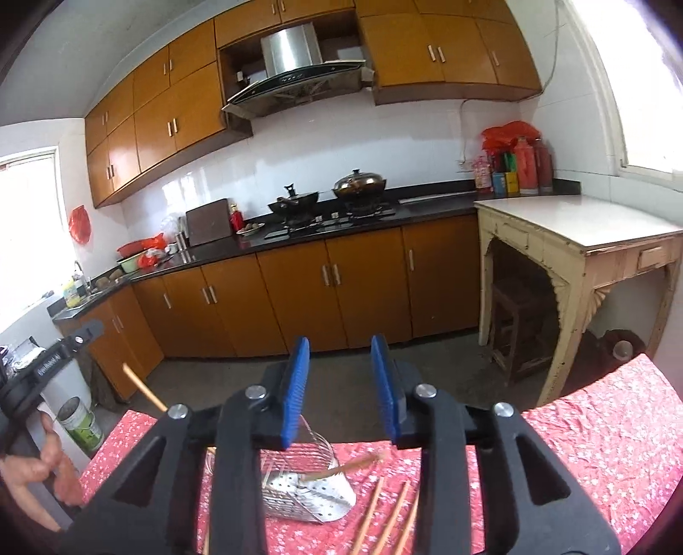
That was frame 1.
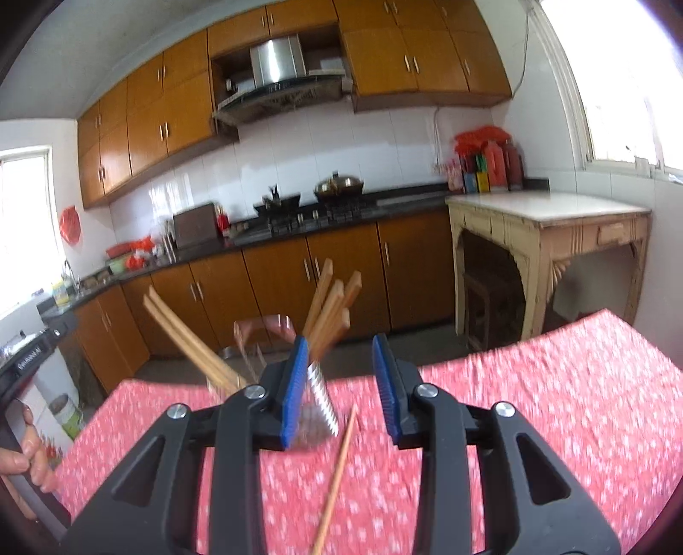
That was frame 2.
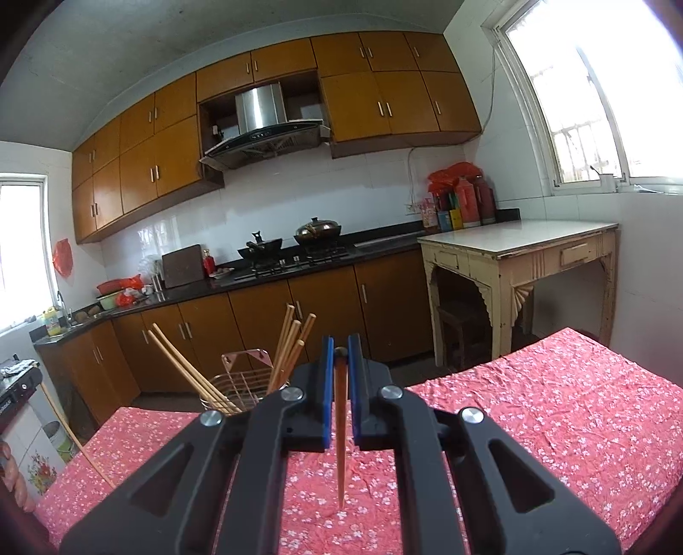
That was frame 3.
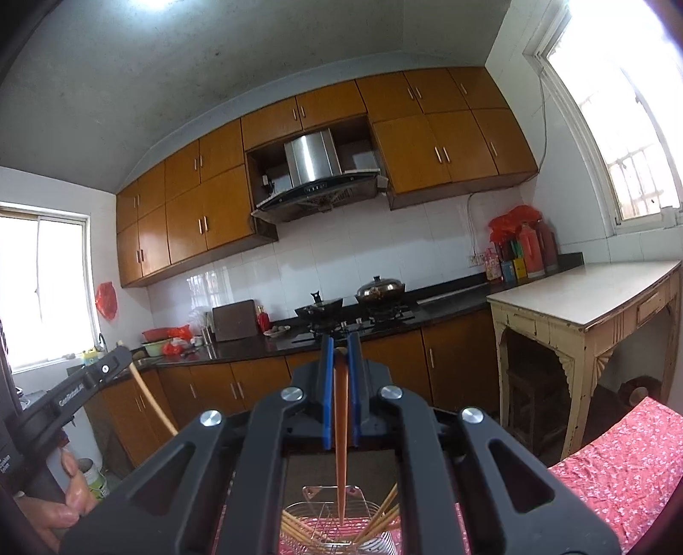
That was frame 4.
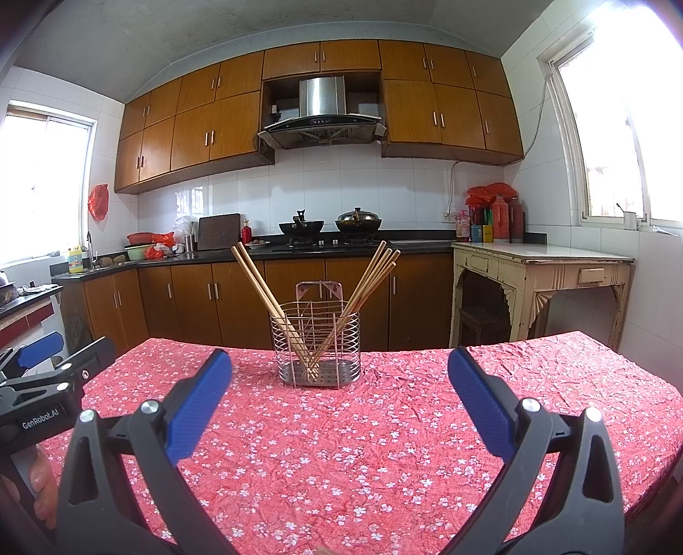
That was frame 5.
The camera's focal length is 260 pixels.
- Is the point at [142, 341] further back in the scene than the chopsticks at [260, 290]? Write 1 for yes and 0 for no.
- 1
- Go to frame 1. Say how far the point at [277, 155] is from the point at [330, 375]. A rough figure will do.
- 1.4 m
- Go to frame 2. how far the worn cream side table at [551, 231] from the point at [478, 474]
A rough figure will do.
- 0.6 m
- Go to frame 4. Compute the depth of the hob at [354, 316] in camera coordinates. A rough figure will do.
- 1.6 m
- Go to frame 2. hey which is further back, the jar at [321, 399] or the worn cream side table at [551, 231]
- The worn cream side table
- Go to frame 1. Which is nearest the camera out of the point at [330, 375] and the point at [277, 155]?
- The point at [330, 375]
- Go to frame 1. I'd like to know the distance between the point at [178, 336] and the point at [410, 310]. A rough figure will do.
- 1.6 m
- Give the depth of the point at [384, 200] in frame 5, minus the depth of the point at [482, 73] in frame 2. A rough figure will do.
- 0.8 m
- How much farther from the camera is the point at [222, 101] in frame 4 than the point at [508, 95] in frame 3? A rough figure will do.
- 0.5 m
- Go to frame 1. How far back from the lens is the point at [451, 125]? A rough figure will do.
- 1.4 m
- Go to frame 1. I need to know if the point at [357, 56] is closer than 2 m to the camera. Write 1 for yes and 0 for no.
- 1
